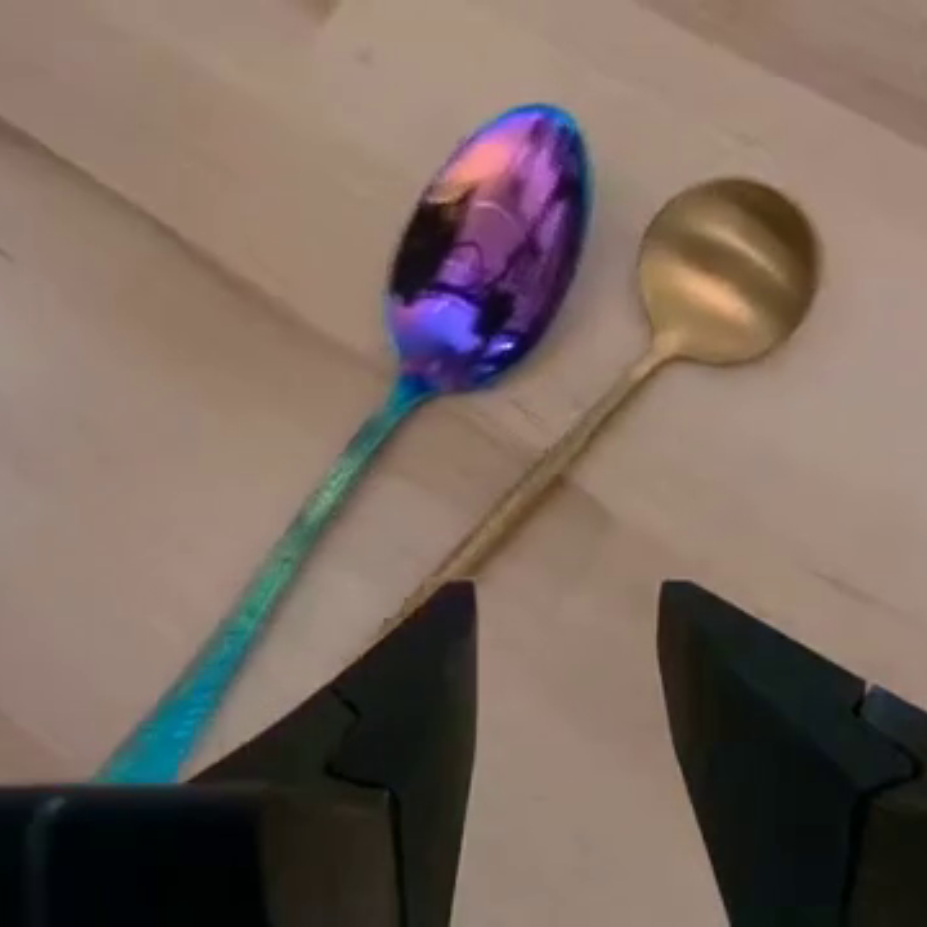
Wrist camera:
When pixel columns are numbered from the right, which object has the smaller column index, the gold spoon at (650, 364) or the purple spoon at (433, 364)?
the gold spoon

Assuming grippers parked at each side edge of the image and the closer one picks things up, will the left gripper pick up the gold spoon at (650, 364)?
no

